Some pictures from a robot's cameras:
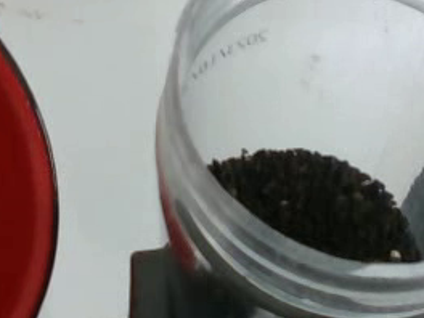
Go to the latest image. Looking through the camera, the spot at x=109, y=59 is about 44 cm away.
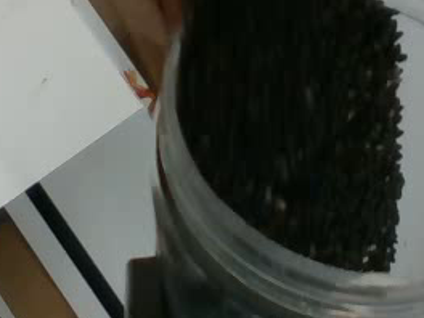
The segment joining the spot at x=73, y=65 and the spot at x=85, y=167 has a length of 62 cm.
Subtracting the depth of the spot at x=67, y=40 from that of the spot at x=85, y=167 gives 66 cm.
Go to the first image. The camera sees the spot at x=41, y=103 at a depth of 40 cm.
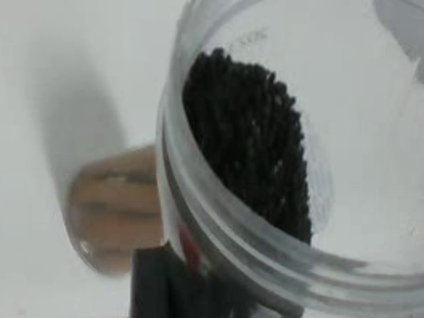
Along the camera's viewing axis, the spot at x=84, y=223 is 47 cm out.
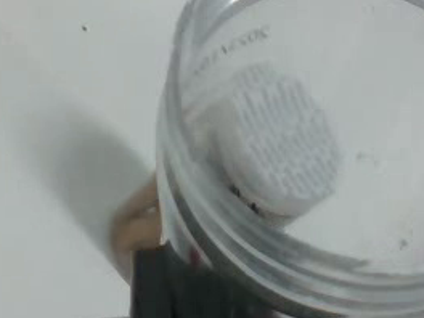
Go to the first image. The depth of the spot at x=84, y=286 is 40 cm.
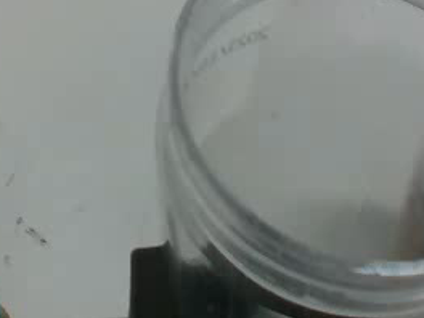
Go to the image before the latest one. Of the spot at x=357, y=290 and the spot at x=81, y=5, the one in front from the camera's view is the spot at x=357, y=290.
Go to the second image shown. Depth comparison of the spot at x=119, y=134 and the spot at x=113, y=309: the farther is the spot at x=119, y=134.
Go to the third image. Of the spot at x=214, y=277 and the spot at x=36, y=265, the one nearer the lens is the spot at x=214, y=277.
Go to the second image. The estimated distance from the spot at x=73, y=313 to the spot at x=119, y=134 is 31 cm.
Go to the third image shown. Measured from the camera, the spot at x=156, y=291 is 17 cm away.
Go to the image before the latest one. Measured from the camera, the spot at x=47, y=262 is 48 cm away.
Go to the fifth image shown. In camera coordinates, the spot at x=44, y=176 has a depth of 55 cm.
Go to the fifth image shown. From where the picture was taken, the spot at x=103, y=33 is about 62 cm away.
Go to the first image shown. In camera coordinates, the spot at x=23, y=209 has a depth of 32 cm.
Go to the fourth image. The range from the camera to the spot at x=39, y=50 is 55 cm.
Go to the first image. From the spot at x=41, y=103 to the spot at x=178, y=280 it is 24 cm.
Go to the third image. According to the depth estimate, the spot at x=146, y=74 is 56 cm from the camera.
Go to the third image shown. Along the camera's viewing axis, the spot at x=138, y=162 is 46 cm out.
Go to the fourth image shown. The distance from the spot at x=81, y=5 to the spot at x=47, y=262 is 18 cm.
